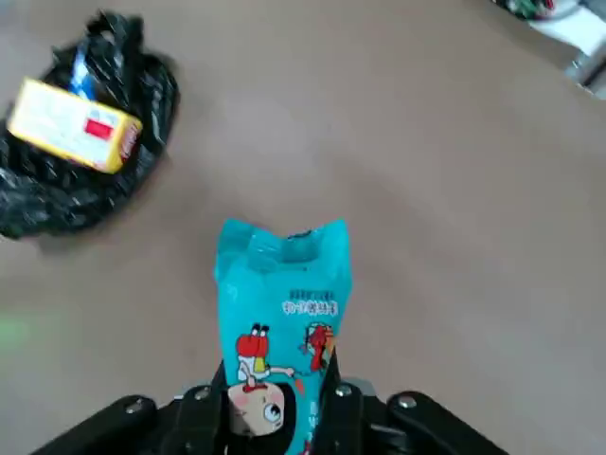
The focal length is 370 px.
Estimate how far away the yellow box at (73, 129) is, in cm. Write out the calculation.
Real size ≈ 9.7 cm
Edges: (63, 158), (84, 100)
Size in pixels = √((84 − 63)² + (158 − 100)²) = 62 px
Distance = focal length × real size ÷ size in pixels = 370 × 9.7 ÷ 62 = 57.9 cm
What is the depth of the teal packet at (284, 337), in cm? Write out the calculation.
Real size ≈ 3.7 cm
Edges: (220, 337), (335, 338)
Size in pixels = √((335 − 220)² + (338 − 337)²) = 115 px
Distance = focal length × real size ÷ size in pixels = 370 × 3.7 ÷ 115 = 11.9 cm
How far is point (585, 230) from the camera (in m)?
0.458
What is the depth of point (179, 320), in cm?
56.0
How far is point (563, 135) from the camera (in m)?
0.484
